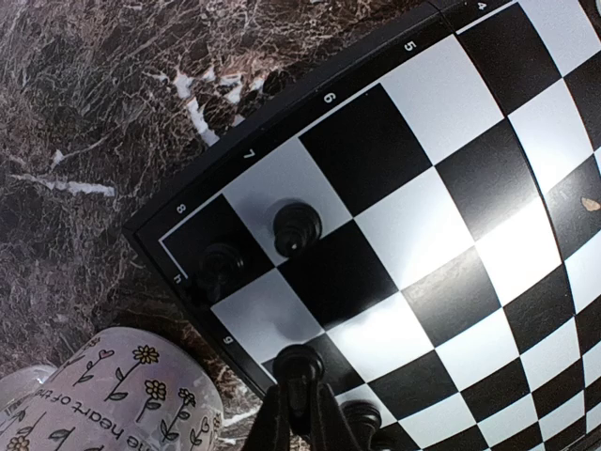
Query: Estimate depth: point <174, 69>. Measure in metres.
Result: Maybe 0.113 metres.
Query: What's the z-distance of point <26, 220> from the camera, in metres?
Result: 0.143 metres or so.
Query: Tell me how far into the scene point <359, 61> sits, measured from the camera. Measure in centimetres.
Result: It's about 9.0 centimetres away.
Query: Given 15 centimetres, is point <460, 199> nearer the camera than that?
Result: yes
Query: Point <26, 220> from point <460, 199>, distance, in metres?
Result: 0.216 metres or so.
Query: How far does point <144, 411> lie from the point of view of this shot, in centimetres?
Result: It's roughly 10.1 centimetres from the lens.
